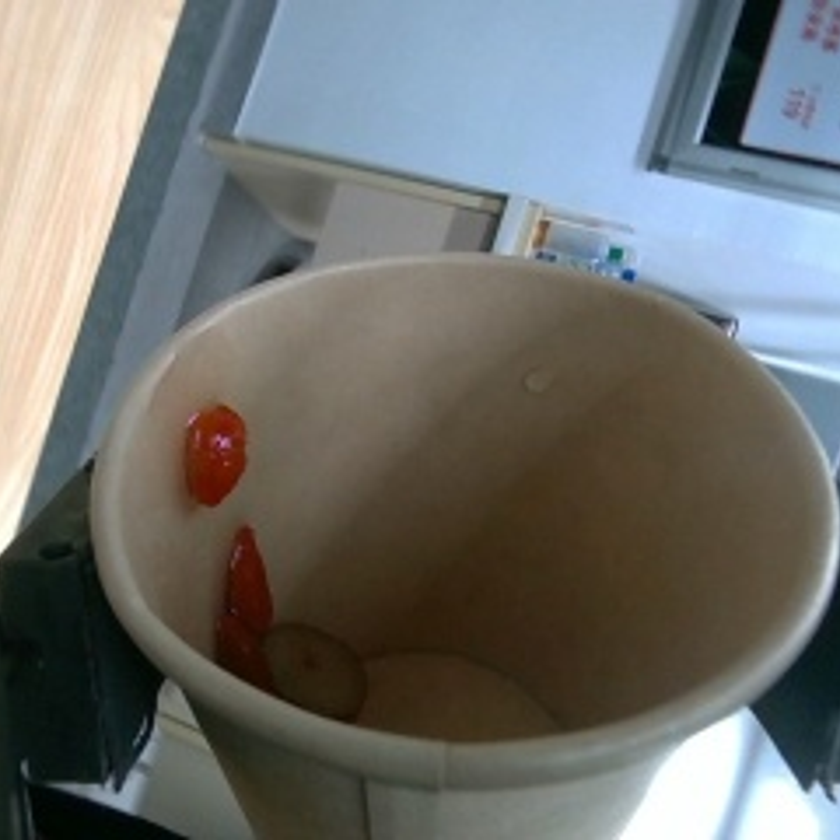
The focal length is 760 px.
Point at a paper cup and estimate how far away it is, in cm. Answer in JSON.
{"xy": [470, 526], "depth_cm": 14.2}
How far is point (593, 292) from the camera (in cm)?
10.0
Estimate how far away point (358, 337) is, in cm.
11.2
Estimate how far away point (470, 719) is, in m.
0.144
